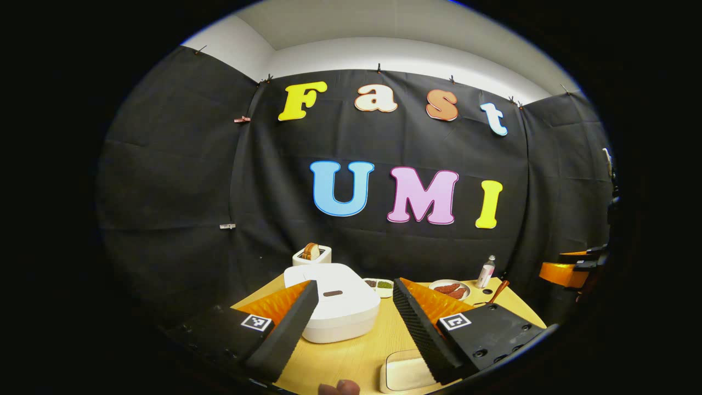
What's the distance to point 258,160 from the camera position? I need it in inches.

about 35.4 in

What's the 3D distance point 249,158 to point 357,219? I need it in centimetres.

about 75.9 cm

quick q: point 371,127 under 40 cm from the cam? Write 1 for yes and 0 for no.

0

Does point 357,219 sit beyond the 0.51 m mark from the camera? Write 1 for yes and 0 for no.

1

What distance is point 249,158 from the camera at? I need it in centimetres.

about 89.8 cm

